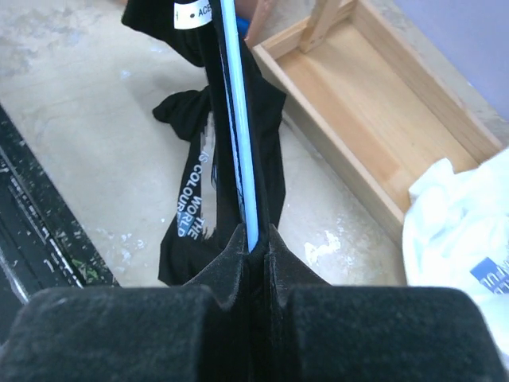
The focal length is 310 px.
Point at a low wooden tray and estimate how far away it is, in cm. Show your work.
Position in the image: (371, 109)
Opposite edges: (293, 26), (426, 169)
Size in pixels = sqrt((426 - 293)**2 + (169 - 26)**2) = 195 px
Physical size ~ 32.6 cm
Depth = focal length * physical size / size in pixels = 310 * 32.6 / 195 = 51.8 cm
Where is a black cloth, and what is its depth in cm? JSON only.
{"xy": [188, 247], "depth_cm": 42.1}
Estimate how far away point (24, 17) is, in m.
0.515
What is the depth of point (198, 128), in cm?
45.9
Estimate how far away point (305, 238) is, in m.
0.477
